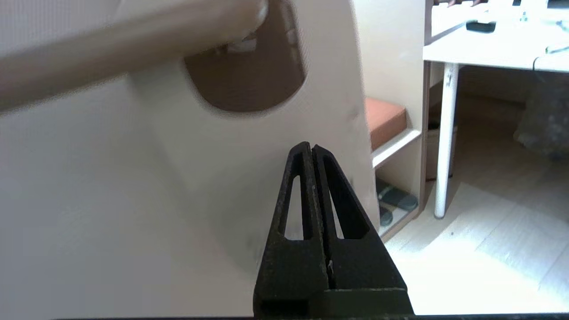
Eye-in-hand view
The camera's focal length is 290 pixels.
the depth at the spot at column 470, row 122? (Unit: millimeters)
About 1734 millimeters
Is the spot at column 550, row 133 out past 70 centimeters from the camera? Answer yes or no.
Yes
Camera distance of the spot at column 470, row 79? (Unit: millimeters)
About 1987 millimeters
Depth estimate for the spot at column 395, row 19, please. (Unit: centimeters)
About 90.9 centimeters
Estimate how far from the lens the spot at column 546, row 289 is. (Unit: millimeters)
About 932 millimeters
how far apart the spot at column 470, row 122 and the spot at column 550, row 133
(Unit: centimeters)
About 46.2 centimeters
